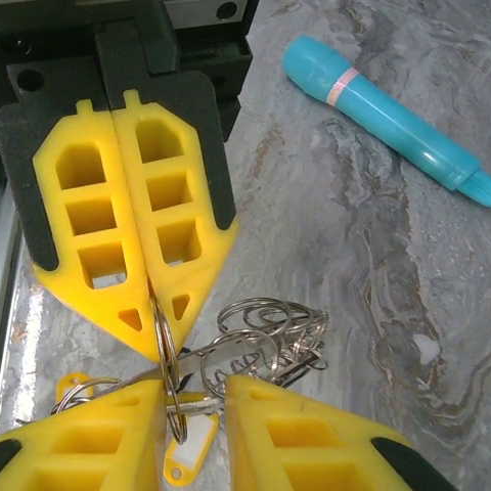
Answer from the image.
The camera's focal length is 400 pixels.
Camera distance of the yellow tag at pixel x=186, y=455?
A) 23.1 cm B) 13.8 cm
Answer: A
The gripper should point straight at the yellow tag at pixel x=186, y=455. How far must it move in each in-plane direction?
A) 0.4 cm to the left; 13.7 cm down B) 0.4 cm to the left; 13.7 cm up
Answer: A
